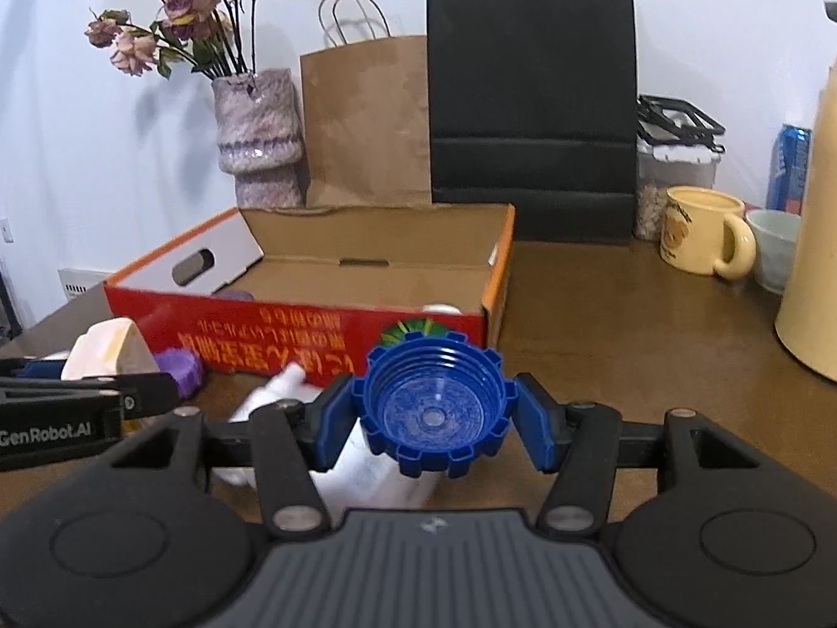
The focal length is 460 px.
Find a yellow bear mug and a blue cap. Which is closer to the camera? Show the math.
Yellow bear mug: pixel (705, 232), depth ≈ 43.0 cm
Blue cap: pixel (432, 401), depth ≈ 14.0 cm
Depths: 14.0 < 43.0
Closer to the camera: blue cap
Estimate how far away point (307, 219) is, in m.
0.511
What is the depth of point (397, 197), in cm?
62.5
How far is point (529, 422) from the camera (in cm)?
11.5
